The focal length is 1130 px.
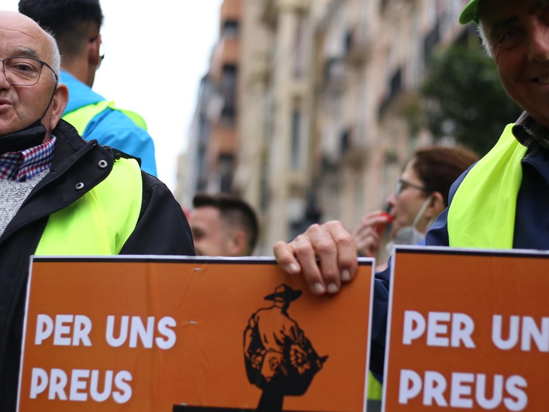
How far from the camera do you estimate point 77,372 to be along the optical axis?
8.70 ft

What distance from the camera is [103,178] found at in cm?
313

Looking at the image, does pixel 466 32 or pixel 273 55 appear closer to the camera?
pixel 466 32

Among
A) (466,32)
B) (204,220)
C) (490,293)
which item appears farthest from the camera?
(466,32)

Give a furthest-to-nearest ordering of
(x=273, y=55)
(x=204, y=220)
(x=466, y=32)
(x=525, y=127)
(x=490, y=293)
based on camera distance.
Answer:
1. (x=273, y=55)
2. (x=466, y=32)
3. (x=204, y=220)
4. (x=525, y=127)
5. (x=490, y=293)

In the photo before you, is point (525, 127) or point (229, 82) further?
point (229, 82)

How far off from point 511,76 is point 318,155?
1484 inches

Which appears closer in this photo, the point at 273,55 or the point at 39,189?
the point at 39,189

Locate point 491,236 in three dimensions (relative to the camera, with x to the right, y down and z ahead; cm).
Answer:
(55, 8, 285)

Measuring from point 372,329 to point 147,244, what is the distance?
661 mm

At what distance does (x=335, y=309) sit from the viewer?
2.55 meters

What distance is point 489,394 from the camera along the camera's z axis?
235cm

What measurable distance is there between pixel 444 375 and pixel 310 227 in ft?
1.60

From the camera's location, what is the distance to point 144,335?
2.64m

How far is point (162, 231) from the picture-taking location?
3098mm

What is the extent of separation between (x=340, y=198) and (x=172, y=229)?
108 ft

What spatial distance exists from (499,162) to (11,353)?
1368 millimetres

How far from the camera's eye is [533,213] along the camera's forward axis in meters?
2.82

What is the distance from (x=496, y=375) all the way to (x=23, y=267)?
128 cm

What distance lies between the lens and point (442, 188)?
18.2 feet

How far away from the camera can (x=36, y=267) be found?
2761 mm

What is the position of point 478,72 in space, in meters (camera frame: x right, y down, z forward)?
(2.83, -1.86, 15.67)

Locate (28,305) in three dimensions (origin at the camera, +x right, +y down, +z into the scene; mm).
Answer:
(-591, 239, 2733)
